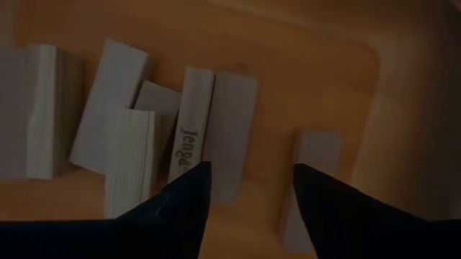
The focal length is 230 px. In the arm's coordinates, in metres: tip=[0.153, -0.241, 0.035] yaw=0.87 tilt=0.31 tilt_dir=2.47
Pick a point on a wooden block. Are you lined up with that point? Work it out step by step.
Wooden block: at (235, 87)
Spot straight below the gripper: (249, 155)
Offset right in the picture ≈ -0.009 m
Offset up in the picture ≈ 0.042 m
Picture right, in the arm's axes = (cos(yaw), sin(yaw)) = (cos(0.87), sin(0.87)) = (0.645, 0.764)
Picture up, in the arm's axes = (-sin(yaw), cos(yaw)) = (-0.764, 0.645)
Move = offset right × picture right + offset up × picture up = -0.009 × (0.645, 0.764) + 0.042 × (-0.764, 0.645) = (-0.038, 0.020) m
Target = tip + move = (0.153, -0.241) + (-0.038, 0.020) = (0.115, -0.221) m
Distance to move = √((-0.038)² + 0.020²) = 0.043 m
Lined up (within 0.02 m)? 0.043 ≥ 0.02, so no
